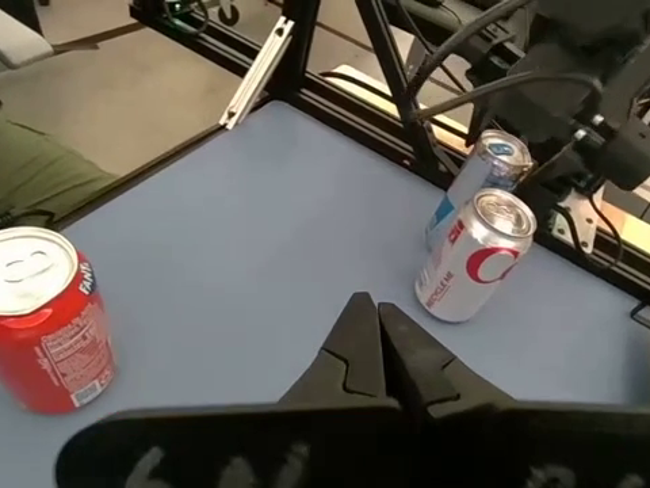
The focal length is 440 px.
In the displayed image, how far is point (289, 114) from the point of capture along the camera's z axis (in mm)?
594

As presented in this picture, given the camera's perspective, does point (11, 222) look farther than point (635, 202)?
No

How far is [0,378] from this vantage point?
0.247 metres

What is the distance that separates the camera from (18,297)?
0.708 ft

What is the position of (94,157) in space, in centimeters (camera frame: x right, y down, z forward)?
(-88.3, -32.9, 170.0)

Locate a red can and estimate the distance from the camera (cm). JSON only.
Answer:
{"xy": [26, 315], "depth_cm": 21.3}

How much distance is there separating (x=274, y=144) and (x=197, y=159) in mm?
98

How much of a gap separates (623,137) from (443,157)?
0.721 ft

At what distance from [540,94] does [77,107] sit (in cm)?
204.7

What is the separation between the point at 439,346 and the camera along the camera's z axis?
0.078 metres

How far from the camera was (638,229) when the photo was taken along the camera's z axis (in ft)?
1.928

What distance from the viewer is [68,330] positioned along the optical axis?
23.1 centimetres

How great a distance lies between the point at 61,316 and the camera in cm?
22.4

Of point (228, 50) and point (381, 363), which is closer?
point (381, 363)

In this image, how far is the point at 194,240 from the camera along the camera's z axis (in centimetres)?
41.6

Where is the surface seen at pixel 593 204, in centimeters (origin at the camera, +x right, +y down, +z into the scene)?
(35.4, -5.3, 56.5)

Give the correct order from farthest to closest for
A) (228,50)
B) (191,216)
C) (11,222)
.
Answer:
(228,50)
(191,216)
(11,222)

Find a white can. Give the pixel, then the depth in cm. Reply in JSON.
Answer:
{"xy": [473, 255], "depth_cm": 35.0}

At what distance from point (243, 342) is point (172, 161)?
9.18 inches
